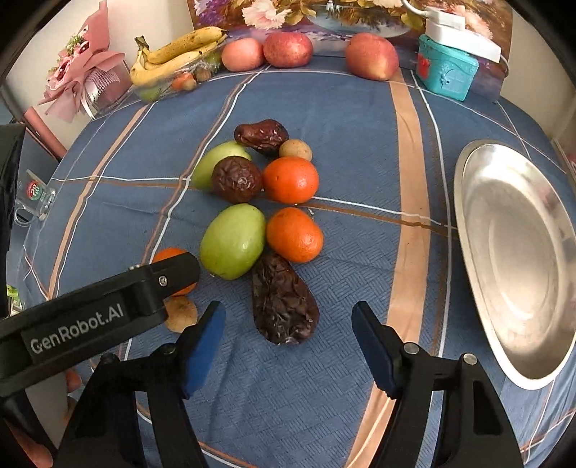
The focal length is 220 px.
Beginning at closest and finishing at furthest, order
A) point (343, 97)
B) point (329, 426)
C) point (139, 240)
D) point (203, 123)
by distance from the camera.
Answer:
1. point (329, 426)
2. point (139, 240)
3. point (343, 97)
4. point (203, 123)

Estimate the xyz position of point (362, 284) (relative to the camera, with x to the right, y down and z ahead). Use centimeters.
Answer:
(4.9, 2.4, 13.6)

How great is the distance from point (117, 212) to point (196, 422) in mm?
229

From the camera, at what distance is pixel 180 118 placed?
24.4 cm

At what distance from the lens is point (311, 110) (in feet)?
0.66

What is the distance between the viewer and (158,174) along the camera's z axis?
0.21m

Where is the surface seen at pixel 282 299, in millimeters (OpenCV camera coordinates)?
(-3, 28, 115)

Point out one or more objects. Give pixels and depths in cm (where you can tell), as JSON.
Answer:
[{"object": "silver metal plate", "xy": [468, 201], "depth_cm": 14.4}, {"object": "green fruit", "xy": [233, 240], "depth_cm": 12.7}, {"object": "teal box", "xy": [446, 70]}, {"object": "pink bouquet", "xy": [83, 75]}, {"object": "long wrinkled dark fruit", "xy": [283, 300], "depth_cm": 11.5}]

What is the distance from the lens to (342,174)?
0.555ft

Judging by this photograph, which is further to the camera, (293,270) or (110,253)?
(110,253)

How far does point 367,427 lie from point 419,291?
98mm

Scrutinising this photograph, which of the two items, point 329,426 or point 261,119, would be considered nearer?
point 329,426

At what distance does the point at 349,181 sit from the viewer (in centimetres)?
16.6

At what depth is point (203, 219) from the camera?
0.17 m

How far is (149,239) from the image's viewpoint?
176 mm

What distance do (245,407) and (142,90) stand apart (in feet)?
1.61

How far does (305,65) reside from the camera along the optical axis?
25.6 centimetres

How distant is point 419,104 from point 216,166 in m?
0.24
